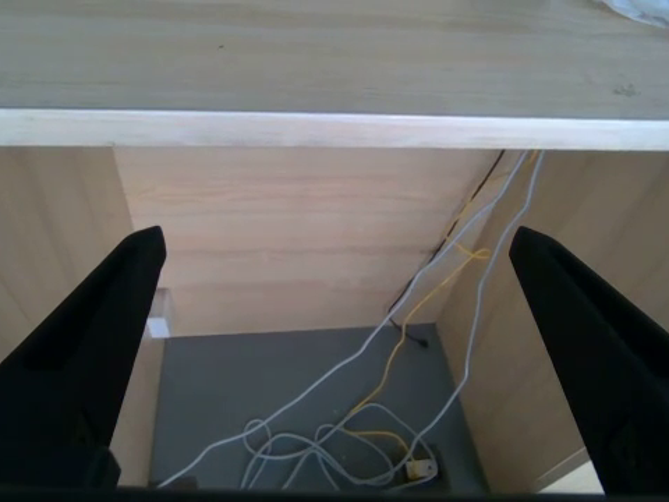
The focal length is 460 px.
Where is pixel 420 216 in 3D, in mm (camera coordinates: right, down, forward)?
(181, -70, 993)

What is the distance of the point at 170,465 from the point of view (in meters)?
0.99

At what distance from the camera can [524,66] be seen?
245 mm

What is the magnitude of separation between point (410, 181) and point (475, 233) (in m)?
0.23

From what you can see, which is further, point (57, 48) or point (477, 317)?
point (477, 317)

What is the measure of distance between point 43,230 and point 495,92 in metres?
0.48

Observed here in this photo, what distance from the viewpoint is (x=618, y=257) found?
0.71 m

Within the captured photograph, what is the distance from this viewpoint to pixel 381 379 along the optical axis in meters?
1.18

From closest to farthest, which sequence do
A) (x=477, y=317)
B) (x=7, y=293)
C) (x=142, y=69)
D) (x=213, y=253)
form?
1. (x=142, y=69)
2. (x=7, y=293)
3. (x=213, y=253)
4. (x=477, y=317)

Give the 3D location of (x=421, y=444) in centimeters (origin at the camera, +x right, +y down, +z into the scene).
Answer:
(20.6, 46.0, 109.4)

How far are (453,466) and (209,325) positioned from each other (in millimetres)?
672

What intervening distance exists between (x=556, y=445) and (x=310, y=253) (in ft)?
1.95

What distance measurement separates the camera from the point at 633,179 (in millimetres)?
681

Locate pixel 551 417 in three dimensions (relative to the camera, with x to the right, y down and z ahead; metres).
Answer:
(0.396, 0.306, 0.858)

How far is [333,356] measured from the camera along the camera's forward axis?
1.20 m

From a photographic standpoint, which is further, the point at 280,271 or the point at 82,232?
the point at 280,271

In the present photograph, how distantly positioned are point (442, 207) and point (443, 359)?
46.6 centimetres

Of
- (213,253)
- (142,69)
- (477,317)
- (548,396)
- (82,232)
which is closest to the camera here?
(142,69)

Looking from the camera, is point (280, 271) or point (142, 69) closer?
point (142, 69)

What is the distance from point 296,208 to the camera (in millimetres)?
916

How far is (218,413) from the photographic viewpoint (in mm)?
1074

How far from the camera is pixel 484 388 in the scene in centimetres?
106.7

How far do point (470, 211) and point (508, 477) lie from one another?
571 mm
